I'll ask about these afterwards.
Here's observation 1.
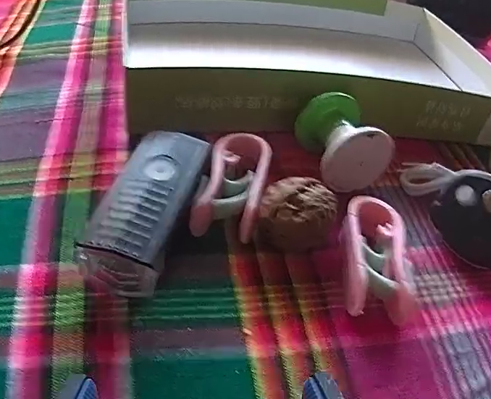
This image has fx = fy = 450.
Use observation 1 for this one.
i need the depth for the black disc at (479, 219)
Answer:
About 6.8 in.
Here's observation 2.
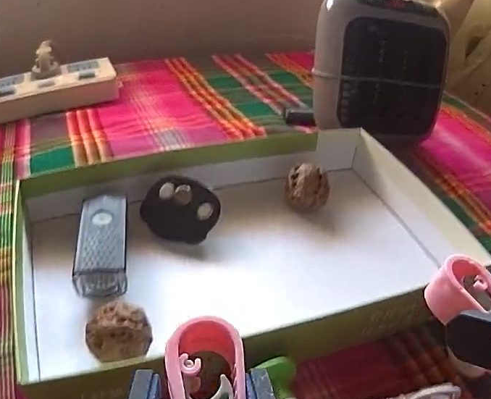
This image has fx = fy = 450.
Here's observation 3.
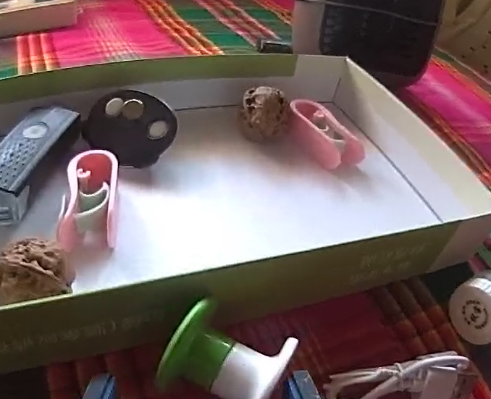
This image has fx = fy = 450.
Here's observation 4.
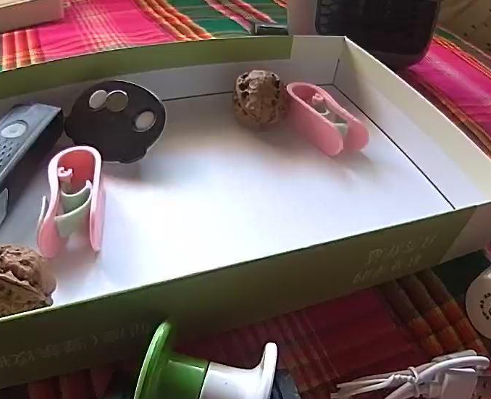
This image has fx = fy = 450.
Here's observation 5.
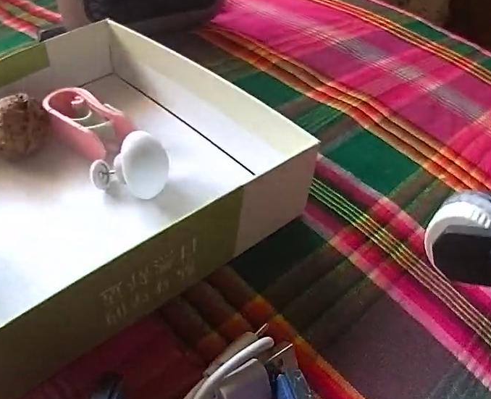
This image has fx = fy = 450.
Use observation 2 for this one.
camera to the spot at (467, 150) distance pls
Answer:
About 16.2 in.
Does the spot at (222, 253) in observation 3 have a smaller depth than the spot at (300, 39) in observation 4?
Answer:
Yep.
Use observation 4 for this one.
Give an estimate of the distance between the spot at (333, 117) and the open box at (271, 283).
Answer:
About 5.0 in.
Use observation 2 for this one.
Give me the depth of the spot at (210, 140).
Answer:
About 14.4 in.
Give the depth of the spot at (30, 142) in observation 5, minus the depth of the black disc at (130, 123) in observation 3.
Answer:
-1.1 in.
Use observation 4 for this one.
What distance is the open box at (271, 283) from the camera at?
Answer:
About 5.0 in.
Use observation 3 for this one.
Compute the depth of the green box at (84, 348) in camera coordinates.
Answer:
About 5.0 in.
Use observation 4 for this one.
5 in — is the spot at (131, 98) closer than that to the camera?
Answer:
Nope.
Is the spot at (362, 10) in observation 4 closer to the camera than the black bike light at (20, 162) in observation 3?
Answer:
Nope.
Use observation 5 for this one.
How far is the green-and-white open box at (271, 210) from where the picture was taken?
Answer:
About 6.0 in.
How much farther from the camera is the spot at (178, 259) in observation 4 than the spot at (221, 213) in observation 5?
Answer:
1.1 in.
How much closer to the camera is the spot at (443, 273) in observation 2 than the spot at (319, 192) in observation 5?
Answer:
1.6 in.
